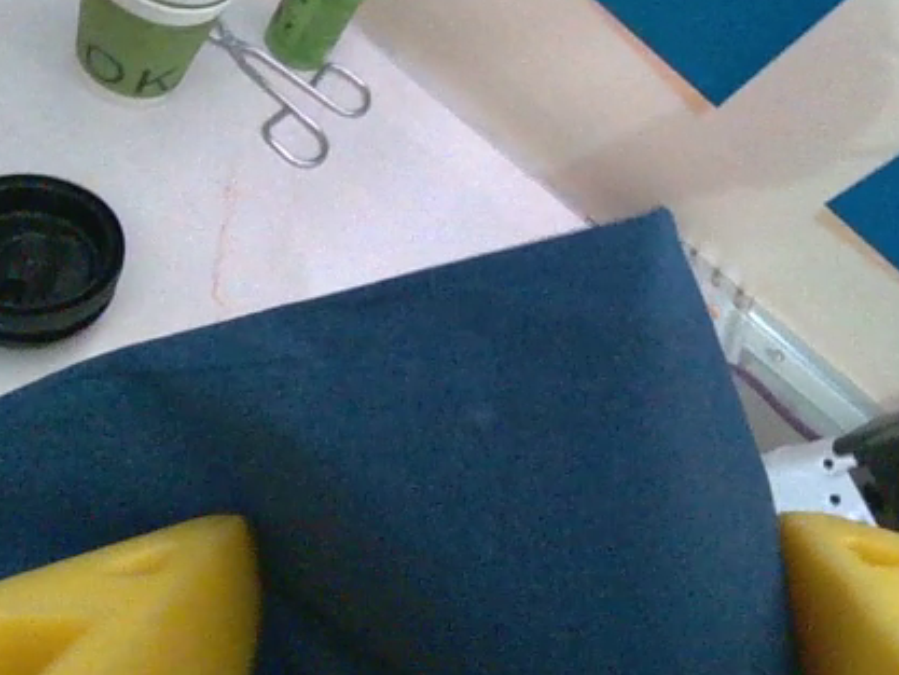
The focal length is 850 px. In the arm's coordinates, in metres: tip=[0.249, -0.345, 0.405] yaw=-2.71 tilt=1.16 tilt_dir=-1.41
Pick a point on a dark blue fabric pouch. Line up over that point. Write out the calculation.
Dark blue fabric pouch: at (455, 462)
Spot straight below the gripper: below the image
Gap right in the image ≈ -0.014 m
Gap up in the image ≈ 0.004 m
Image right, in the arm's axes = (cos(yaw), sin(yaw)) = (cos(-2.71), sin(-2.71)) = (-0.908, -0.418)
Image up, in the arm's axes = (-sin(yaw), cos(yaw)) = (0.418, -0.908)
Move = gap right × image right + gap up × image up = -0.014 × (-0.908, -0.418) + 0.004 × (0.418, -0.908) = (0.014, 0.002) m
New position = tip + move = (0.249, -0.345) + (0.014, 0.002) = (0.263, -0.343) m
Distance to move = √(0.014² + 0.002²) = 0.014 m
Already lined up (within 0.02 m)? 0.014 < 0.02, so yes
